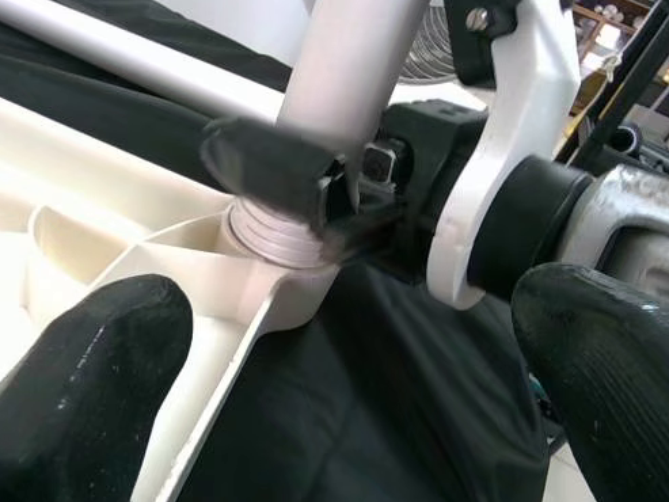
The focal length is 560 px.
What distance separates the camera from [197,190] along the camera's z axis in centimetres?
24.0

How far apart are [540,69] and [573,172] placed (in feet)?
0.104

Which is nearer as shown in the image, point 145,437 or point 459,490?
point 145,437

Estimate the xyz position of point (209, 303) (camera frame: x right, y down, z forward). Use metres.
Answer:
(-0.048, 0.020, 0.210)

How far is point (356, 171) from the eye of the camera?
0.656 feet

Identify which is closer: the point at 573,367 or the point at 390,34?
the point at 573,367

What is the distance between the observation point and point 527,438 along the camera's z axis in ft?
0.766

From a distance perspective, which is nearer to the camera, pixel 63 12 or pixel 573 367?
pixel 573 367

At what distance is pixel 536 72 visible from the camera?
0.520ft

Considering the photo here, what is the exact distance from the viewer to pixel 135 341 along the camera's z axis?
0.077 metres

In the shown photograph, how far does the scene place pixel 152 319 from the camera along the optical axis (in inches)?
3.27

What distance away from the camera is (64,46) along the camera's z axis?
1.135ft

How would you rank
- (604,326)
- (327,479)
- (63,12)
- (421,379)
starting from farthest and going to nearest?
(63,12), (421,379), (327,479), (604,326)

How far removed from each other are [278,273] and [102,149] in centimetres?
9.5

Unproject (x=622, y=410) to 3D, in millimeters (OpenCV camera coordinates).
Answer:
(37, 21, 73)

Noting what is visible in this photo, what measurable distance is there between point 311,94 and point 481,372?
15.0 centimetres

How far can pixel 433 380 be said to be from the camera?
241 millimetres

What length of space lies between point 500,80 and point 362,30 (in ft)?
0.161

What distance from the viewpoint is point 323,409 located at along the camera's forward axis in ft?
0.665

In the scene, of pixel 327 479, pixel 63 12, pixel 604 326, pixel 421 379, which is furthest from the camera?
pixel 63 12

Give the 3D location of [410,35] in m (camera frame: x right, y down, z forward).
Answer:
(0.026, -0.073, 0.189)

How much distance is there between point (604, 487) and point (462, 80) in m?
0.131

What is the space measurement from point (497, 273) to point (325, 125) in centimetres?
7.8
